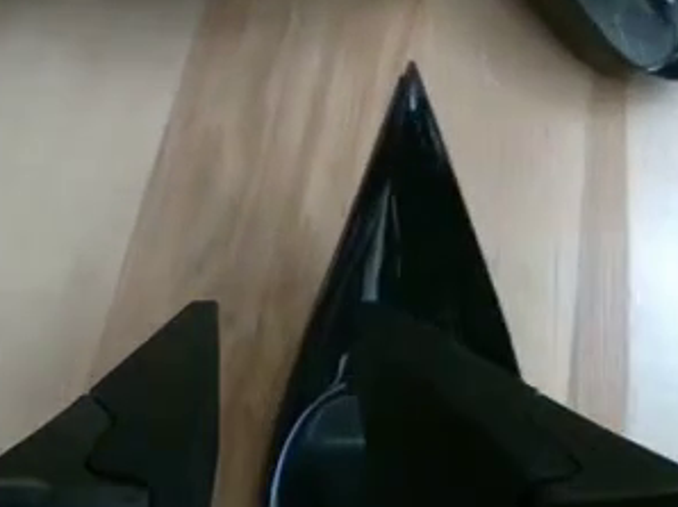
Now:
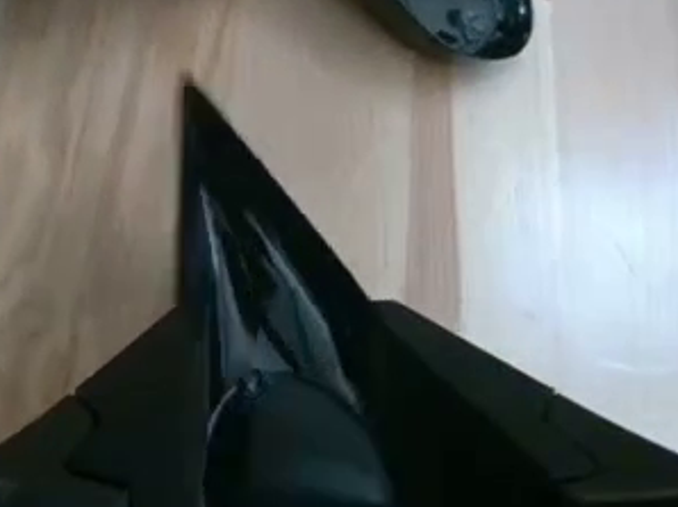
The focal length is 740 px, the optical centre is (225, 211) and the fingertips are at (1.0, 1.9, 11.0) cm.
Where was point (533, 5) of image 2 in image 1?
out of view
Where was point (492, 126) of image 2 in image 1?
[668, 147]
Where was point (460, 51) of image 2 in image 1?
[642, 69]
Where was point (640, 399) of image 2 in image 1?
out of view
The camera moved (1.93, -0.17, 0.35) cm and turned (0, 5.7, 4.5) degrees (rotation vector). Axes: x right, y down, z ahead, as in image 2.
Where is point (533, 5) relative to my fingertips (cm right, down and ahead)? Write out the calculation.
Same point in image 1: out of view, so can't triangulate
Estimated depth ≈ 17.3 cm
Right of the camera = (x − centre x) × depth / focal length = (533 − 225) × 17.3 / 740 = 7.2 cm
Down from the camera = (y − centre y) × depth / focal length = (5 − 211) × 17.3 / 740 = -4.8 cm
Offset = (right, down, depth) − fingertips = (7.2, -4.8, 17.3) − (1.0, 1.9, 11.0) = (6.2, -6.7, 6.3) cm
If I closed now, would that point be between the fingertips? no
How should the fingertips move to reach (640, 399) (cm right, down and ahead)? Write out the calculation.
Same point in image 1: out of view, so can't triangulate
Estimated depth ≈ 15.4 cm
Right of the camera = (x − centre x) × depth / focal length = (640 − 225) × 15.4 / 740 = 8.6 cm
Down from the camera = (y − centre y) × depth / focal length = (399 − 211) × 15.4 / 740 = 3.9 cm
Offset = (right, down, depth) − fingertips = (8.6, 3.9, 15.4) − (1.0, 1.9, 11.0) = (7.6, 2.0, 4.4) cm
If I closed now, would that point be between the fingertips? no
